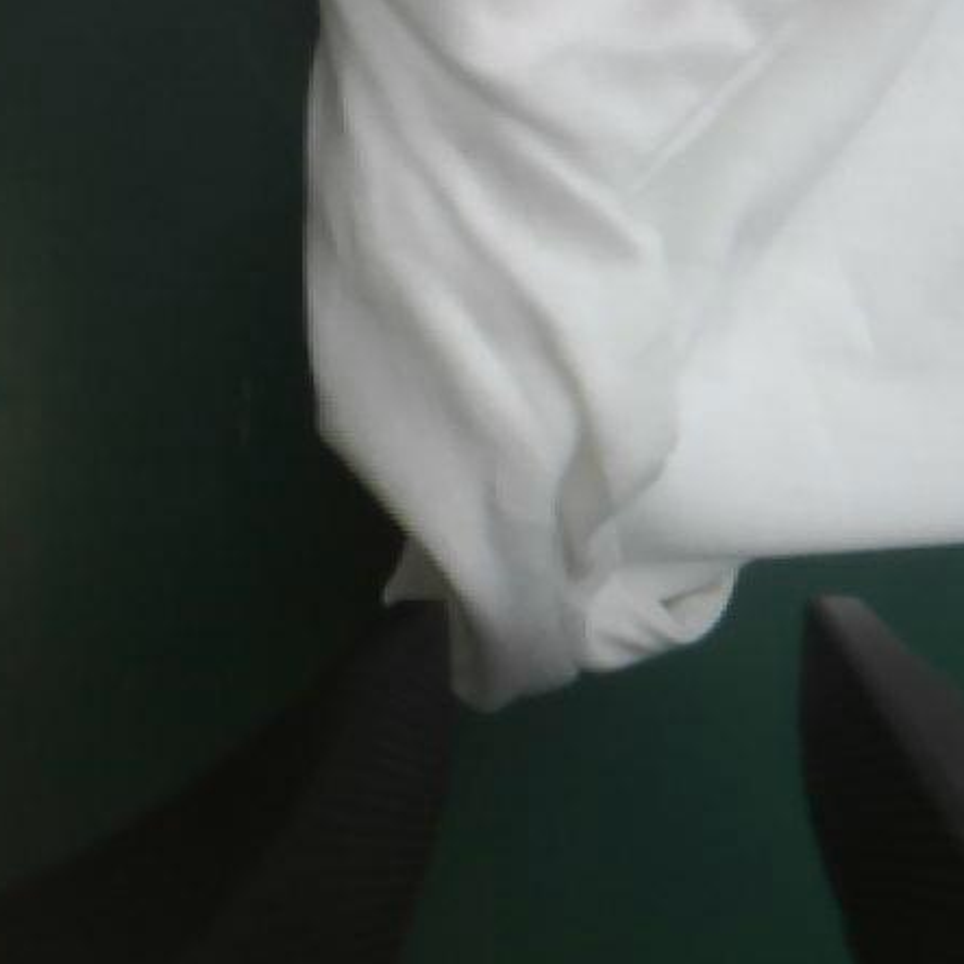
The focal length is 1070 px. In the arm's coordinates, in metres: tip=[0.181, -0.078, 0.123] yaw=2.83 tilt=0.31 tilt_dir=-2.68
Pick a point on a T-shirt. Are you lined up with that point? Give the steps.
T-shirt: pixel (808, 275)
Spot straight below the gripper: (561, 549)
Gap right in the picture ≈ 0.035 m
Gap up in the picture ≈ 0.043 m
Picture right, in the arm's axes = (cos(yaw), sin(yaw)) = (cos(2.83), sin(2.83)) = (-0.952, 0.307)
Picture up, in the arm's axes = (-sin(yaw), cos(yaw)) = (-0.307, -0.952)
Move = gap right · picture right + gap up · picture up = 0.035 · (-0.952, 0.307) + 0.043 · (-0.307, -0.952) = (-0.047, -0.030) m
New position = tip + move = (0.181, -0.078) + (-0.047, -0.030) = (0.134, -0.108) m
Distance to move = √((-0.047)² + (-0.030)²) = 0.056 m
Lined up (within 0.02 m)? 0.056 ≥ 0.02, so no
